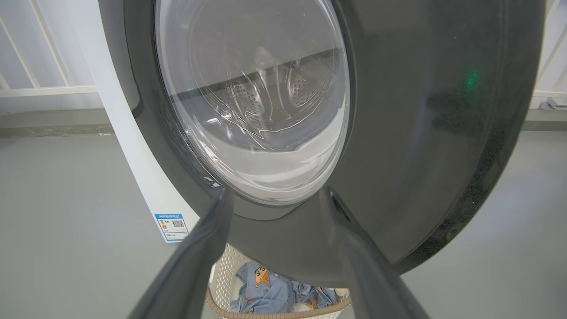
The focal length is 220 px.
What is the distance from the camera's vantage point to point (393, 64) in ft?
0.390

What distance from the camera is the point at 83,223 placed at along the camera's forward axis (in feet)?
2.196

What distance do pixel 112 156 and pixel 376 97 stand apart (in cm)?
121.5

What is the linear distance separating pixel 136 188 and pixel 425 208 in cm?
93.1

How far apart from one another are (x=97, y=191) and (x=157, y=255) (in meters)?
0.431

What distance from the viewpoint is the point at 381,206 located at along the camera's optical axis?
0.150m

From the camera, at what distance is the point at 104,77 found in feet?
1.161

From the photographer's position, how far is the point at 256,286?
461mm

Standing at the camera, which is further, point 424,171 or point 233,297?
point 233,297

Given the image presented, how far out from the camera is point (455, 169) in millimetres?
117

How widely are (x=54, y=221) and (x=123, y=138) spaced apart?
0.562 meters

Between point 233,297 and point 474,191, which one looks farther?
point 233,297

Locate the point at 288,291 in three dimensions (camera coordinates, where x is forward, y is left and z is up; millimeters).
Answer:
(454, -10, -286)

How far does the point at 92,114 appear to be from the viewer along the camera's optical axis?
4.095 ft

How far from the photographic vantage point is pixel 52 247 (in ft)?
1.940

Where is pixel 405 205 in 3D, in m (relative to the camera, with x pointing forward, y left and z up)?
(0.139, -0.078, -0.033)

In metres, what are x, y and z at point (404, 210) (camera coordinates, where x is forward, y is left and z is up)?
(0.140, -0.078, -0.036)

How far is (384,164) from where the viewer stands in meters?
0.140

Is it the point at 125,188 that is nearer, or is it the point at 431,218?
the point at 431,218

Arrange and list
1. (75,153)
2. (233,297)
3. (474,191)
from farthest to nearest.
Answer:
1. (75,153)
2. (233,297)
3. (474,191)

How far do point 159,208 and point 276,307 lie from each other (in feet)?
1.126

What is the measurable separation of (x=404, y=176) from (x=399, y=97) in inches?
1.89

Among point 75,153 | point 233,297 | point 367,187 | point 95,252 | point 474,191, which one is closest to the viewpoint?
point 474,191
